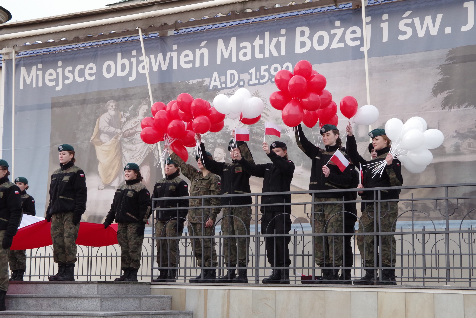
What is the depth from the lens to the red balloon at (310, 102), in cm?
644.5
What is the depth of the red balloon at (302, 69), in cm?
649.6
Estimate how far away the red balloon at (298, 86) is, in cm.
640.6
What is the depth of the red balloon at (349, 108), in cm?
684.4
